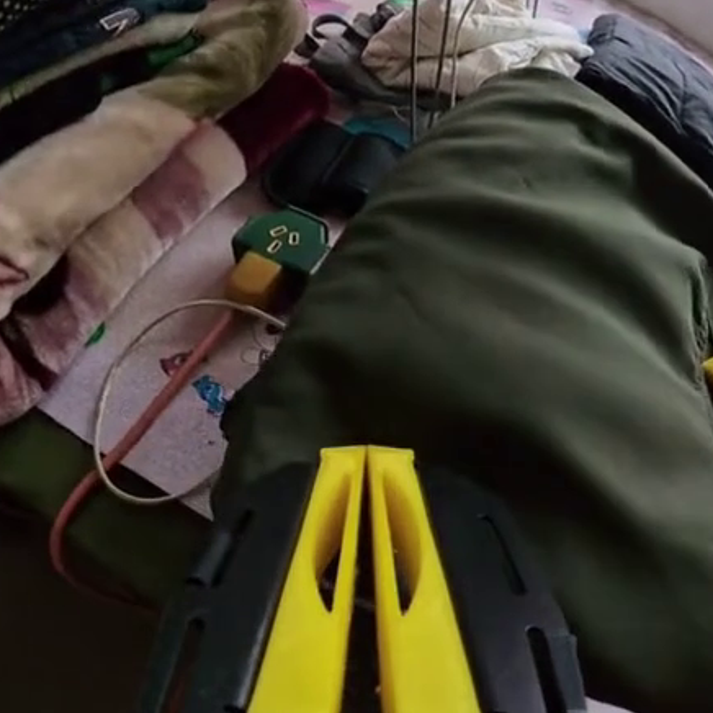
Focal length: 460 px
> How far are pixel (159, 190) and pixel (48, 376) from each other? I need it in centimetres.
20.0
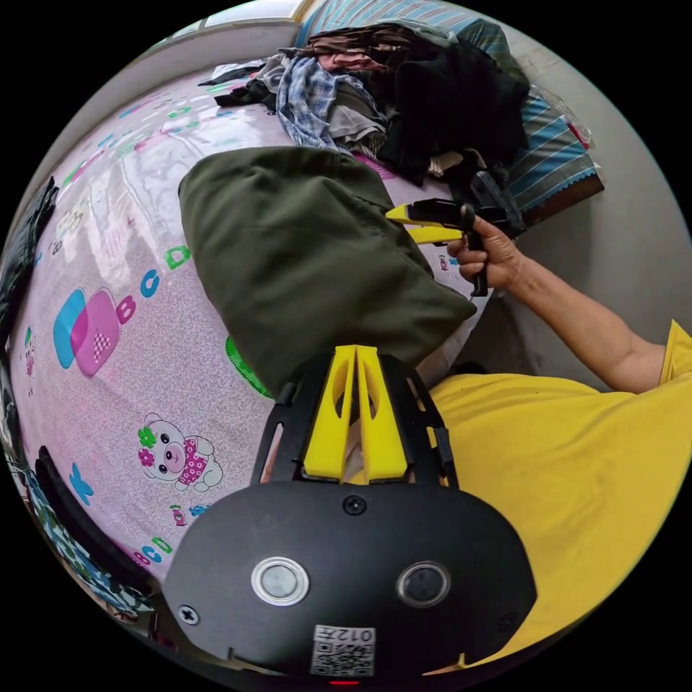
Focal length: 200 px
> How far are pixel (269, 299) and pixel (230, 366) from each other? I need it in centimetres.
14.2
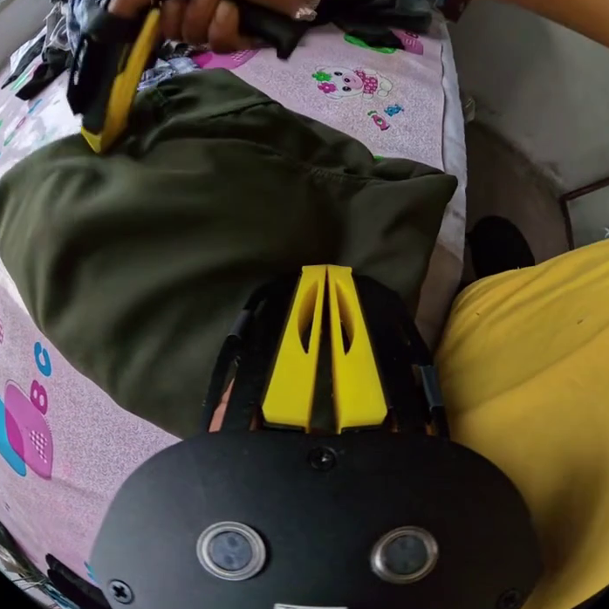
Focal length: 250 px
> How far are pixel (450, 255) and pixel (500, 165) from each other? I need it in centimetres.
197.4
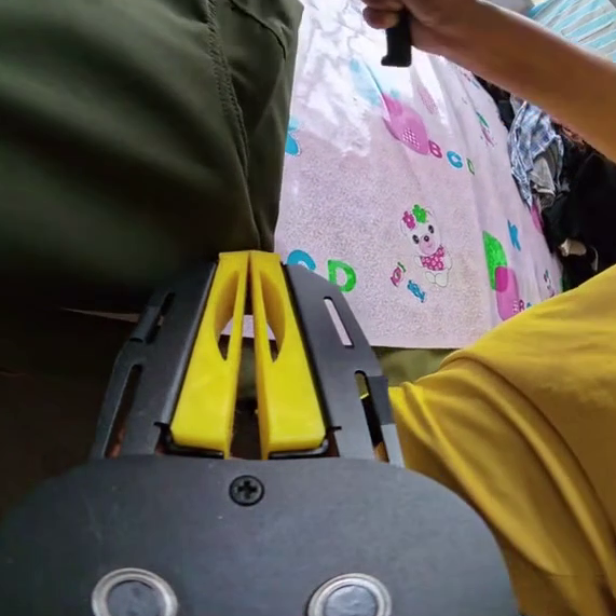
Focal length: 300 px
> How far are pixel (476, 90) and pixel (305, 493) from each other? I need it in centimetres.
140.9
